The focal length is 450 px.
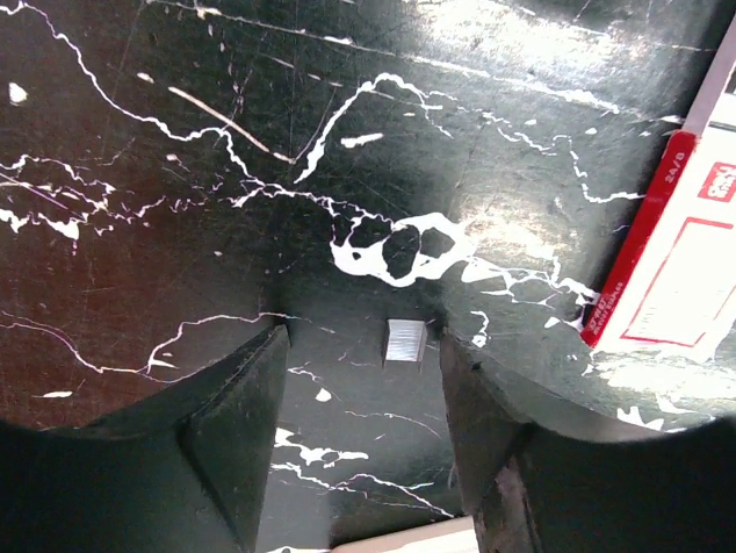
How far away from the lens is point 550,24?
0.111m

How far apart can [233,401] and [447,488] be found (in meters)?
0.131

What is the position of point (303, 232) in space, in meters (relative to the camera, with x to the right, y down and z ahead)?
(-0.019, -0.013, 0.135)

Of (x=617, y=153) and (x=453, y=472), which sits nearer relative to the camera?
(x=617, y=153)

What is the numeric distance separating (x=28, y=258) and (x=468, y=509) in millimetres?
146

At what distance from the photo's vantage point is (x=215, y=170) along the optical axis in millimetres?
126

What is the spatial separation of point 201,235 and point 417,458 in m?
0.119

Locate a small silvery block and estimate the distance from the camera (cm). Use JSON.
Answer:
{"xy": [405, 343], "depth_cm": 15.4}

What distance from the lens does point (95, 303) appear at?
0.473 ft

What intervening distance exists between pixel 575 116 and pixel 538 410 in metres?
0.082

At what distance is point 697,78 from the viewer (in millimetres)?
117

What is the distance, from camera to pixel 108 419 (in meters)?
0.074

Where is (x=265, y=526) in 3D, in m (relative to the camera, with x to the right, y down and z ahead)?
(-0.045, 0.111, 0.198)

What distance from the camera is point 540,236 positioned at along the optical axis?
0.450 feet

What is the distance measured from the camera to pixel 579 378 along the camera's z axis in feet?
0.534

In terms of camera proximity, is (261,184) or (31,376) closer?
(261,184)

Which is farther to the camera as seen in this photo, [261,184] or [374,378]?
[374,378]

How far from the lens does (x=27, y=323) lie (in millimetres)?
147
